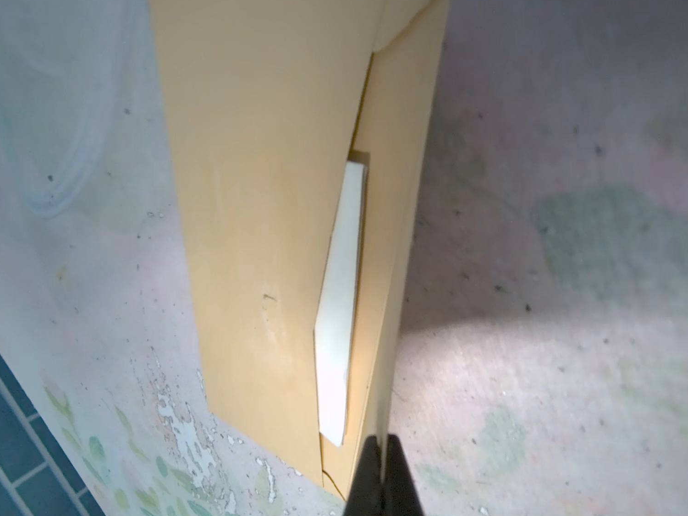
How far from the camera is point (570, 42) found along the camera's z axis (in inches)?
2.98

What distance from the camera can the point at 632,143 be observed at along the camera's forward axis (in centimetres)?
7.4

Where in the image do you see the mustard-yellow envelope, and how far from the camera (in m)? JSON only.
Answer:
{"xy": [255, 225], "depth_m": 0.147}

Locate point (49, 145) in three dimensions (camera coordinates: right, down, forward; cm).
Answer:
(-18.0, -6.4, 21.8)

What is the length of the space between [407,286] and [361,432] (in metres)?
0.07

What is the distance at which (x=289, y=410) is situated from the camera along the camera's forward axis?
0.565ft

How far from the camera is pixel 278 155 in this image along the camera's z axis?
0.13 metres

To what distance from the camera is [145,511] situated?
36.5 centimetres

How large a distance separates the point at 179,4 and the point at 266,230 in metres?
0.09

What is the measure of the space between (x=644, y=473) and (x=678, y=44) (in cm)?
12.1

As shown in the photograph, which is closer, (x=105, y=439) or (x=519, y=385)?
(x=519, y=385)

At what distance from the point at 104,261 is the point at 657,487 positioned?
1.016 feet

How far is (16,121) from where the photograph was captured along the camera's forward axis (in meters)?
0.23

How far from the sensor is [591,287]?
8.7 cm

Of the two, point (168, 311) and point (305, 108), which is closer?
point (305, 108)

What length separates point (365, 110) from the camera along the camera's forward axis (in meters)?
0.10

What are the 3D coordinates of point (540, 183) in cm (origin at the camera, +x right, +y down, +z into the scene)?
(5.8, -2.1, 8.7)

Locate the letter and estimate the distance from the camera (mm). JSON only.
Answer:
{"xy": [340, 296], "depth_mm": 129}

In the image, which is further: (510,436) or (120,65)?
(120,65)
